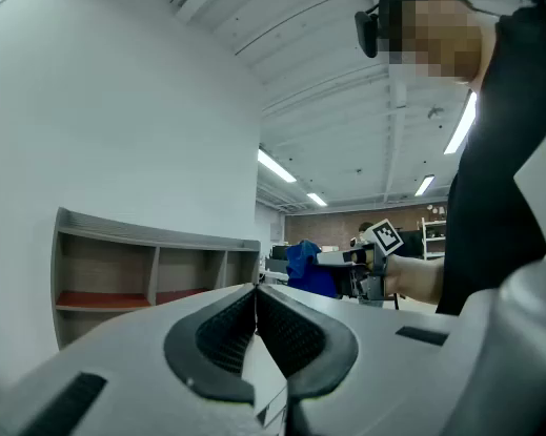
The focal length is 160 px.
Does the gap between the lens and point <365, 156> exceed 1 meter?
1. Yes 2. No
1
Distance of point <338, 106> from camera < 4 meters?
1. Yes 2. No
1
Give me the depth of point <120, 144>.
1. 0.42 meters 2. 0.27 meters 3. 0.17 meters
1
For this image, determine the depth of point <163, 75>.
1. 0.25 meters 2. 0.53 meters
2
